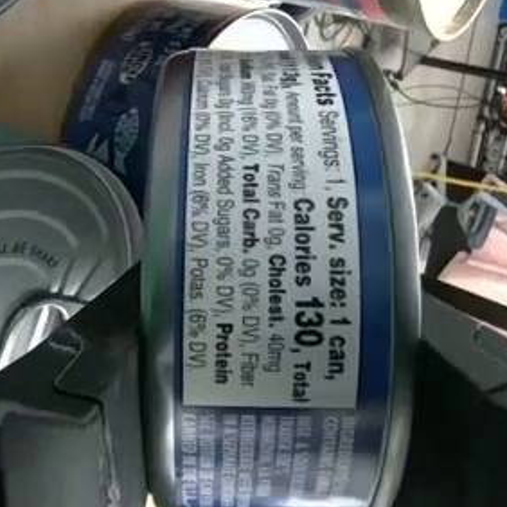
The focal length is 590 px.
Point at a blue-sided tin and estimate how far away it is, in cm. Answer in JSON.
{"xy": [284, 315], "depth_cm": 7.6}
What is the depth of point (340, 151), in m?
0.084
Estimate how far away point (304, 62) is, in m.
0.097
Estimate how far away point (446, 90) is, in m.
3.984
